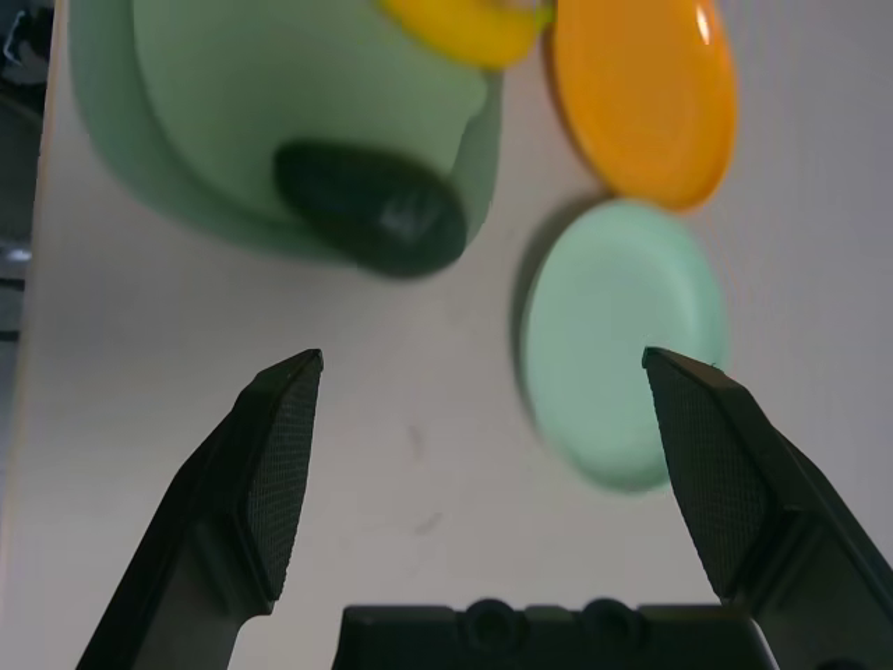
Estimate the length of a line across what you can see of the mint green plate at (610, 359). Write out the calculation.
Physical span ≈ 18.2 cm
Opposite edges: (563, 454), (679, 223)
Span in pixels = √((679 - 563)² + (454 - 223)²) = 258 px
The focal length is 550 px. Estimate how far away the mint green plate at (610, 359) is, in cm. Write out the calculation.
Depth = focal length × physical span / span in pixels = 550 × 18.2 / 258 = 38.8 cm
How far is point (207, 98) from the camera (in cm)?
25.5
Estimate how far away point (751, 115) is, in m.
0.458
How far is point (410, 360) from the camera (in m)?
0.308
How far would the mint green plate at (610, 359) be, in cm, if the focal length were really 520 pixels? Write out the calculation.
Depth = focal length × physical span / span in pixels = 520 × 18.2 / 258 = 36.7 cm
